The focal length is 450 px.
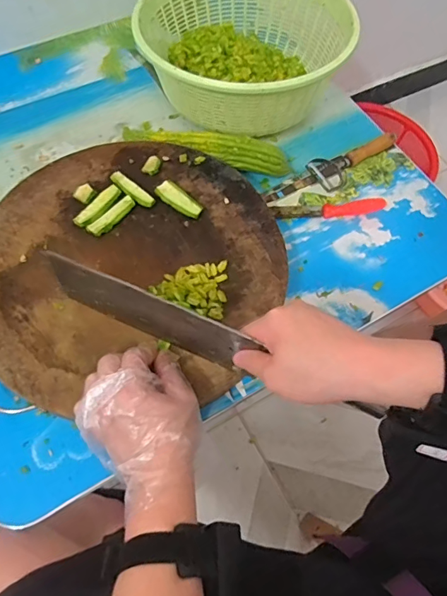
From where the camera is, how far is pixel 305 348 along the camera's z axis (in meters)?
0.32

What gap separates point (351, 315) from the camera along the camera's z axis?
53.4 cm

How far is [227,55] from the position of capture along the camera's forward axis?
62.3cm

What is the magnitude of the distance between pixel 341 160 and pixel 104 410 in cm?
45.9

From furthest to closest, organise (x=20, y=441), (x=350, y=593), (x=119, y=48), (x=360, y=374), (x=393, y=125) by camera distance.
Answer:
(x=393, y=125) > (x=119, y=48) > (x=20, y=441) > (x=350, y=593) > (x=360, y=374)

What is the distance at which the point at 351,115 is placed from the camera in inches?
26.43

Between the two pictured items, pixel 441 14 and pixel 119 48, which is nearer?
pixel 119 48

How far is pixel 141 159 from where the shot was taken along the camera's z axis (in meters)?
0.56

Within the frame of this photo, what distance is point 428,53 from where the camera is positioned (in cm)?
132.8

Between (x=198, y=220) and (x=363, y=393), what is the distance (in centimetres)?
29.9

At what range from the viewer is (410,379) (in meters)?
0.29

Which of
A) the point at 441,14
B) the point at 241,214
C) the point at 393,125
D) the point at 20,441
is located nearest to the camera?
the point at 20,441

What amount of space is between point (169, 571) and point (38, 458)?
0.681ft

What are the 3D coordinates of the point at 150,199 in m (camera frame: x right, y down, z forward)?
(-0.085, -0.115, 0.524)

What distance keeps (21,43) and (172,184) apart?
1.284 ft

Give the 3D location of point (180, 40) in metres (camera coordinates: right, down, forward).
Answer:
(-0.065, -0.393, 0.674)

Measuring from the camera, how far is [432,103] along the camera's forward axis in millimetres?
1305

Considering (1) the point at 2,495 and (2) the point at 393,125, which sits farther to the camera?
(2) the point at 393,125

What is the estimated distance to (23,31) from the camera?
0.68 m

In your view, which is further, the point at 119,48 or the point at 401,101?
the point at 401,101

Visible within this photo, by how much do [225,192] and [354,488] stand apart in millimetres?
661

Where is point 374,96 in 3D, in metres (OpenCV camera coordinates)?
(0.444, -0.594, 1.295)

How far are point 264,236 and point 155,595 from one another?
0.35 metres
